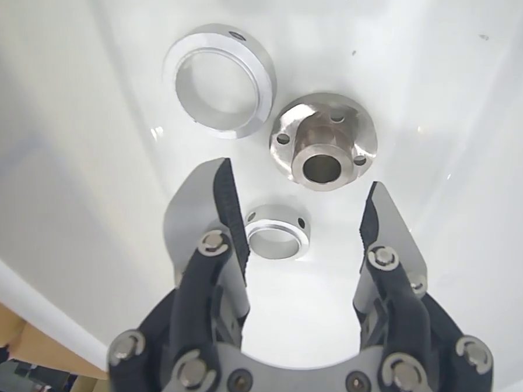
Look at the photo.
The width across the flanged hub works out to six centimetres.
The Euclidean distance from the flanged hub near x=322, y=142 to the white tray near x=459, y=52 measures seven centimetres.
